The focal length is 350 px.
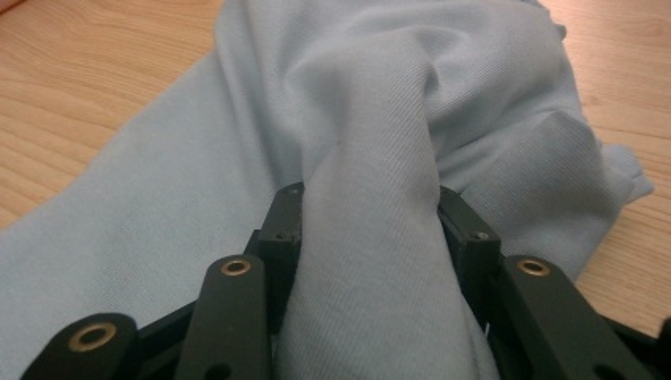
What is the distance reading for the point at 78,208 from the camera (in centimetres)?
10.9

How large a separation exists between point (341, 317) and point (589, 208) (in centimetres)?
7.3

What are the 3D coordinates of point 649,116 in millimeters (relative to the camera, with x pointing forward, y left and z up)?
(141, -130, 30)

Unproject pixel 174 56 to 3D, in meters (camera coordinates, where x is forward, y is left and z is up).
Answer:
(0.177, 0.083, 0.069)

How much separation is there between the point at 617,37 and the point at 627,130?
6.6 cm

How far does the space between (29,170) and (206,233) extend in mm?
93

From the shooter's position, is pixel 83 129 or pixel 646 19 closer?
pixel 83 129

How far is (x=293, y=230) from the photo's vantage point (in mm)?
79

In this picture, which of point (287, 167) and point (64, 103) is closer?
point (287, 167)

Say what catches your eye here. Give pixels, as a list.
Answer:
- cloth (372, 119)

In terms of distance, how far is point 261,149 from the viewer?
11.9 centimetres

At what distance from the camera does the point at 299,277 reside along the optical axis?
0.240ft

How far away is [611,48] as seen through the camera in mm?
166

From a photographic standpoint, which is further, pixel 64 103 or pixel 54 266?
pixel 64 103

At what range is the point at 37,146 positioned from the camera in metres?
0.146

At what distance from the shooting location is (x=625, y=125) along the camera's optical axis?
0.139 metres

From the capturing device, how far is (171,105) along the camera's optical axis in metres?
0.147
